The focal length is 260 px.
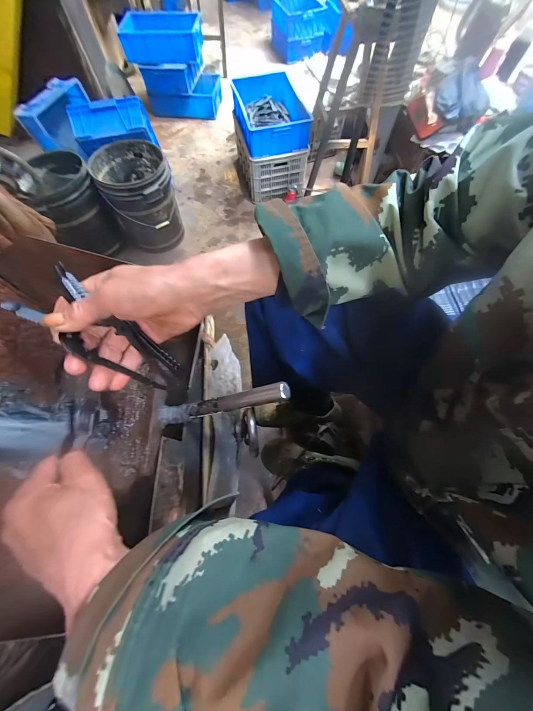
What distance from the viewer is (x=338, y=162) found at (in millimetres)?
1831

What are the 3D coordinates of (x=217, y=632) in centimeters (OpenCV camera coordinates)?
(-3.1, 17.5, 16.3)

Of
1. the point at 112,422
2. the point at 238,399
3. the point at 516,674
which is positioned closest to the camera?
the point at 516,674

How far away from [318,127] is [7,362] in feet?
7.269

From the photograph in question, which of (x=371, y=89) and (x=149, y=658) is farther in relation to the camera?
(x=371, y=89)

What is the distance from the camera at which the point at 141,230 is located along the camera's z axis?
1.546 m

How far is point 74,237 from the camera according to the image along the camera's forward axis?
1.376 metres

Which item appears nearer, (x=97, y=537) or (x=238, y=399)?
(x=97, y=537)

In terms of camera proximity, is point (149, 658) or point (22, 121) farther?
point (22, 121)

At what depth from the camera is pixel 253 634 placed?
16.1cm

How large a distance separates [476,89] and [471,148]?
4.969ft

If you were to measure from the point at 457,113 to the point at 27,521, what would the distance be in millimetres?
1882

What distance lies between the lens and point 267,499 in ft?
3.570

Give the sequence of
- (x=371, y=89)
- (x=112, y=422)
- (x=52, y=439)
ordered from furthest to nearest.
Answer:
1. (x=371, y=89)
2. (x=52, y=439)
3. (x=112, y=422)

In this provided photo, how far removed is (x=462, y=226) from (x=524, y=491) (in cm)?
23.1

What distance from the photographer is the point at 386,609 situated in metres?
0.163

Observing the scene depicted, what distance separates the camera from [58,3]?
157.6 cm

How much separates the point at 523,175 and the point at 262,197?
72.91 inches

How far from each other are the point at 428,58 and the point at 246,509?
2.517 metres

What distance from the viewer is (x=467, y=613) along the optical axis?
179 millimetres

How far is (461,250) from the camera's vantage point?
0.224 metres

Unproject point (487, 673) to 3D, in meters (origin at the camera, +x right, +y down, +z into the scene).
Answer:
(0.115, 0.165, 0.135)

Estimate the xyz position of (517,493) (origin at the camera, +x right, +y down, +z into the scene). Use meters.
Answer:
(0.216, 0.119, 0.223)
